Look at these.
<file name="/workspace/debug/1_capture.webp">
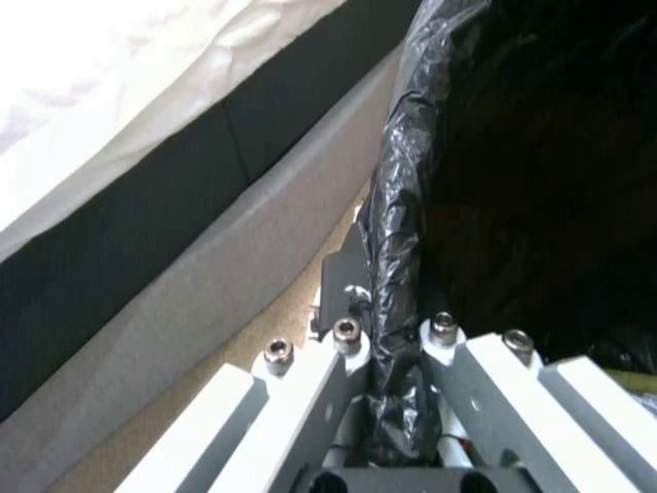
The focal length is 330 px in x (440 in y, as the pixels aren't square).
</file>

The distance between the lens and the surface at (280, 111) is 0.579 m.
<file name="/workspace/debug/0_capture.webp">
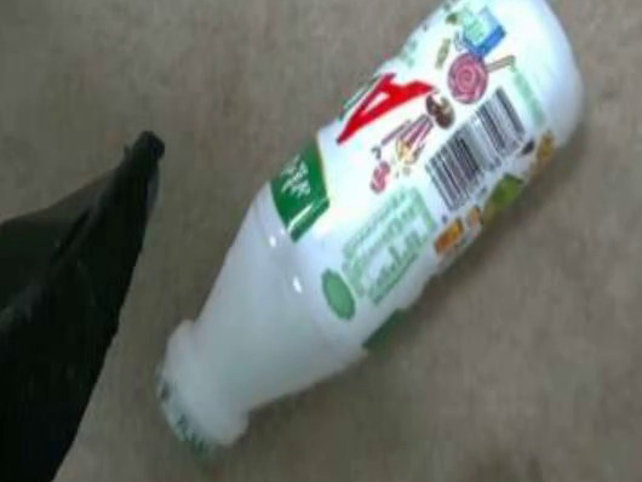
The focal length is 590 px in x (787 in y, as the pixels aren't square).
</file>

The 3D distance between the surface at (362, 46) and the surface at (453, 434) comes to 0.110 m.
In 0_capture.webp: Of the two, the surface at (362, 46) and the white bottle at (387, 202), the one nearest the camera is the white bottle at (387, 202).
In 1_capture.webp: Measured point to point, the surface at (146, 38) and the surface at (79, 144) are 0.109 m apart.
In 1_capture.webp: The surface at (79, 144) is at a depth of 0.334 m.
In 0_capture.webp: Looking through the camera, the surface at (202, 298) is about 0.226 m away.
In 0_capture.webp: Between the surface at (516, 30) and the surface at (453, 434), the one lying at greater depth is the surface at (453, 434).
